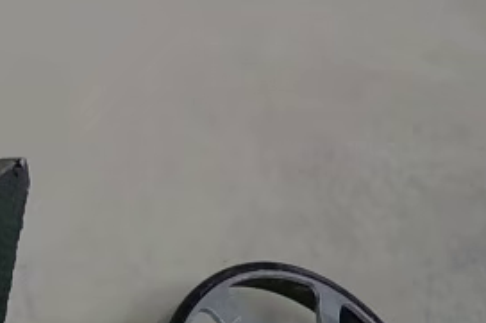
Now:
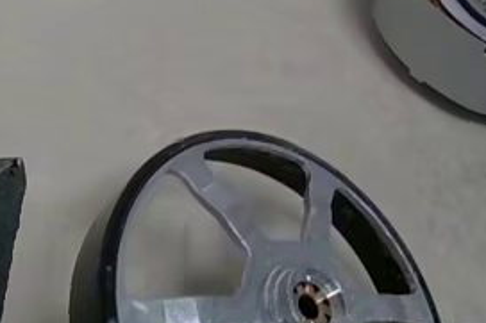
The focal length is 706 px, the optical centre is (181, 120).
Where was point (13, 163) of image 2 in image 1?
on the gripper
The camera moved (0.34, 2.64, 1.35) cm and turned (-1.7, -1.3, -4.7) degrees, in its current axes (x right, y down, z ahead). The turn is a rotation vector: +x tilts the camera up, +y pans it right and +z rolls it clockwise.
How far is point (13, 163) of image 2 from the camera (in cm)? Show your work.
Same point in image 1: it moves with the camera, so can't triangulate
Estimated depth ≈ 10.4 cm
